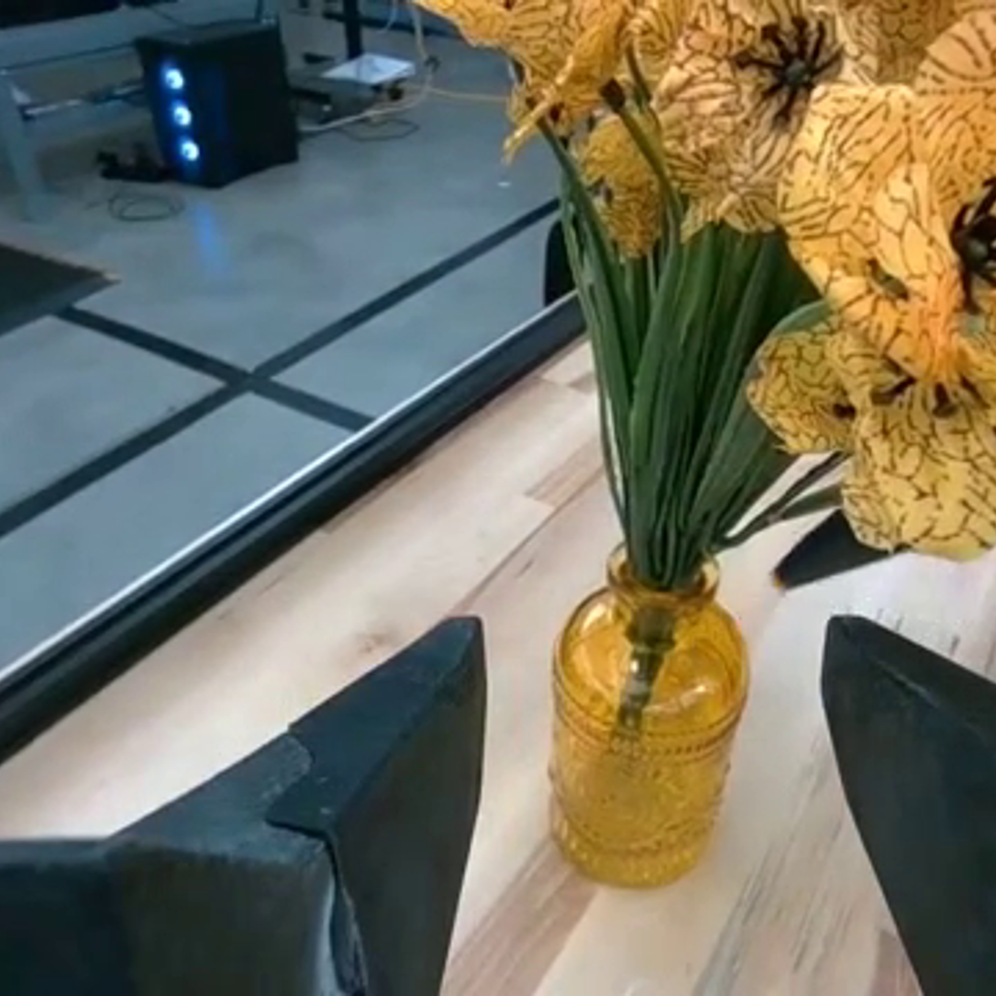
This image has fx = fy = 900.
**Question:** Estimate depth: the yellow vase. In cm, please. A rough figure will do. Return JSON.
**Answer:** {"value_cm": 27}

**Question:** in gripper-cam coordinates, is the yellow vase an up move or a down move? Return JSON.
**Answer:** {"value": "down"}

